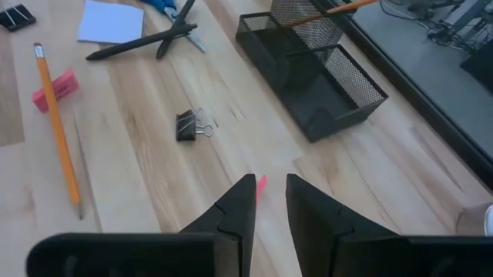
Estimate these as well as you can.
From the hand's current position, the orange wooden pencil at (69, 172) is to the left.
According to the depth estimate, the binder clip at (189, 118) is twenty-eight centimetres from the camera.
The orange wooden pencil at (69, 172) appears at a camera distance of twenty-two centimetres.
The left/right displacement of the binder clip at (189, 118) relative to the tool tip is eight centimetres left.
